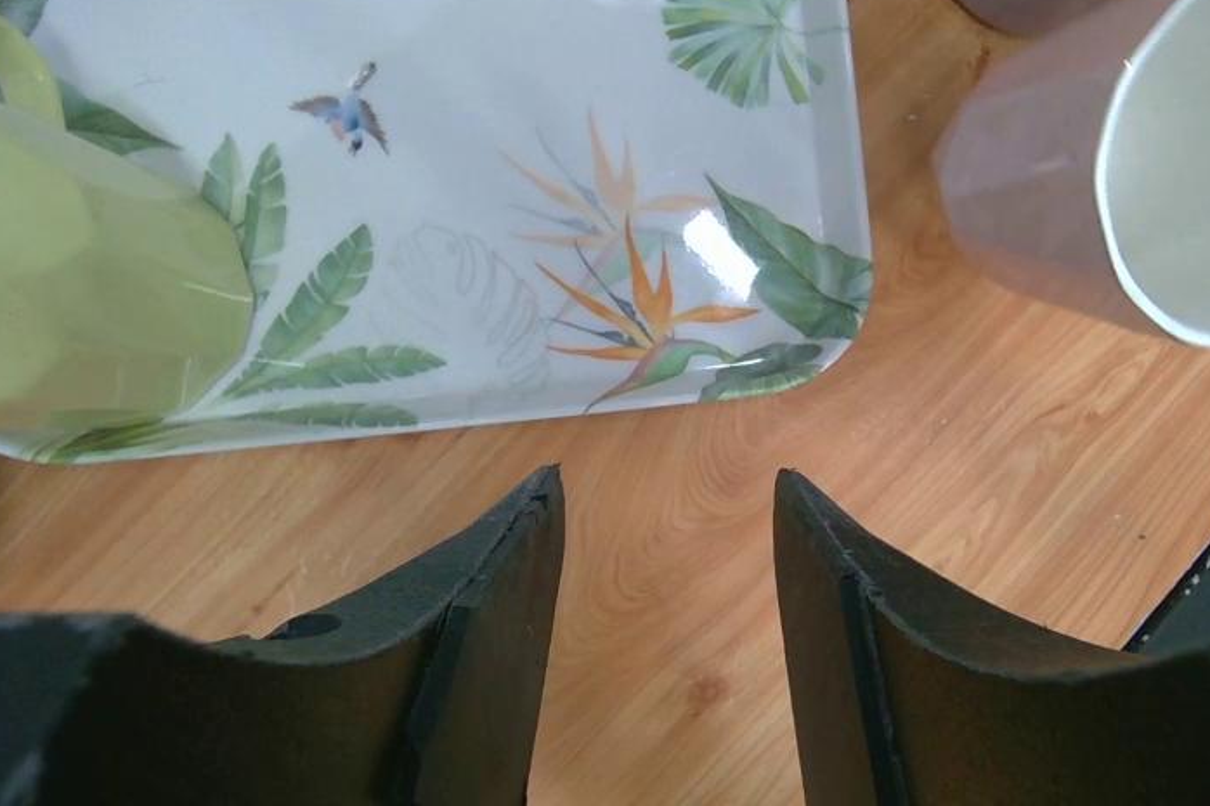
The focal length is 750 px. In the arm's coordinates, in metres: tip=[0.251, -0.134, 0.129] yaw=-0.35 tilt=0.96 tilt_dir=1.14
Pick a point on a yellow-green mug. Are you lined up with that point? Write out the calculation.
Yellow-green mug: at (85, 276)
Going straight down, the gripper lands at: (628, 465)
Offset right in the picture ≈ -0.131 m
Offset up in the picture ≈ 0.045 m
Picture right, in the arm's axes = (cos(yaw), sin(yaw)) = (cos(-0.35), sin(-0.35)) = (0.939, -0.343)
Picture up, in the arm's axes = (-sin(yaw), cos(yaw)) = (0.343, 0.939)
Move = offset right · picture right + offset up · picture up = -0.131 · (0.939, -0.343) + 0.045 · (0.343, 0.939) = (-0.108, 0.087) m
Target = tip + move = (0.251, -0.134) + (-0.108, 0.087) = (0.143, -0.047) m
Length of the move = √((-0.108)² + 0.087²) = 0.139 m
Lined up (within 0.02 m)? 0.139 ≥ 0.02, so no
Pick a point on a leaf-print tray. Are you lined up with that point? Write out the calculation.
Leaf-print tray: at (529, 169)
Going straight down, the gripper lands at: (628, 465)
Offset right in the picture ≈ -0.038 m
Offset up in the picture ≈ 0.104 m
Picture right, in the arm's axes = (cos(yaw), sin(yaw)) = (cos(-0.35), sin(-0.35)) = (0.939, -0.343)
Picture up, in the arm's axes = (-sin(yaw), cos(yaw)) = (0.343, 0.939)
Move = offset right · picture right + offset up · picture up = -0.038 · (0.939, -0.343) + 0.104 · (0.343, 0.939) = (0.000, 0.111) m
Target = tip + move = (0.251, -0.134) + (0.000, 0.111) = (0.251, -0.023) m
Length of the move = √(0.000² + 0.111²) = 0.111 m
Lined up (within 0.02 m)? 0.111 ≥ 0.02, so no
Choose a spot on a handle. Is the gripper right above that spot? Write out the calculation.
Handle: at (19, 59)
Going straight down, the gripper lands at: (628, 465)
Offset right in the picture ≈ -0.185 m
Offset up in the picture ≈ 0.119 m
Picture right, in the arm's axes = (cos(yaw), sin(yaw)) = (cos(-0.35), sin(-0.35)) = (0.939, -0.343)
Picture up, in the arm's axes = (-sin(yaw), cos(yaw)) = (0.343, 0.939)
Move = offset right · picture right + offset up · picture up = -0.185 · (0.939, -0.343) + 0.119 · (0.343, 0.939) = (-0.133, 0.175) m
Target = tip + move = (0.251, -0.134) + (-0.133, 0.175) = (0.118, 0.041) m
Length of the move = √((-0.133)² + 0.175²) = 0.220 m
Lined up (within 0.02 m)? 0.220 ≥ 0.02, so no
